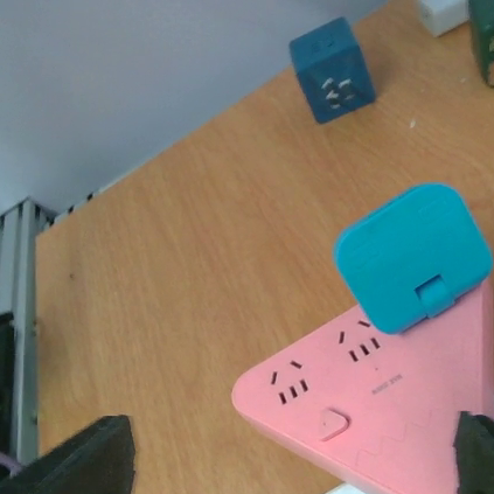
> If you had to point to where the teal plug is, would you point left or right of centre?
Right.
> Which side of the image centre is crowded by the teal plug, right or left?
Right.
